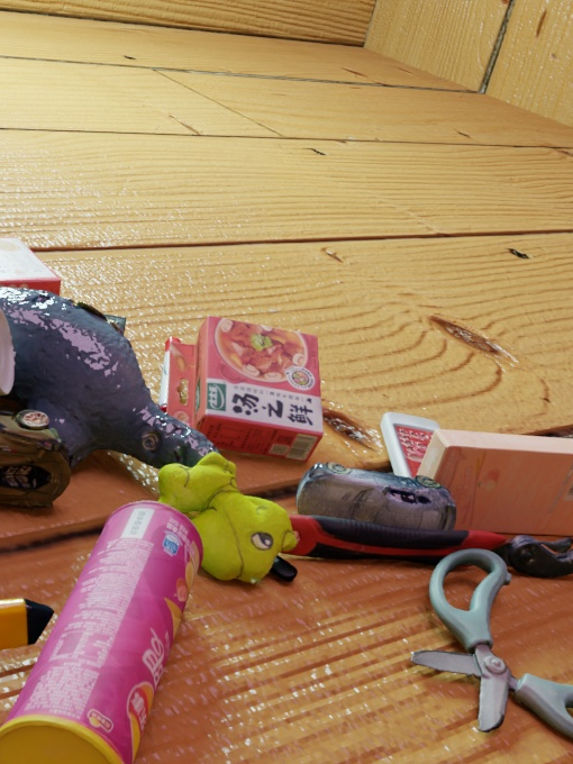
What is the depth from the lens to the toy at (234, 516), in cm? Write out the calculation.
Edge pixels: (208, 453), (289, 579)
Real span parallel to the image plane ~ 10.6 cm
Span in the image = sqrt((289 - 208)**2 + (579 - 453)**2) = 150 px
Focal length ~ 1030 px
Distance from the camera = focal length * real span / span in the image = 1030 * 10.6 / 150 = 72.8 cm
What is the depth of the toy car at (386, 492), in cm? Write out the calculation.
Edge pixels: (298, 486), (455, 508)
Real span parallel to the image plane ~ 12.1 cm
Span in the image = sqrt((455 - 298)**2 + (508 - 486)**2) = 159 px
Distance from the camera = focal length * real span / span in the image = 1030 * 12.1 / 159 = 78.4 cm
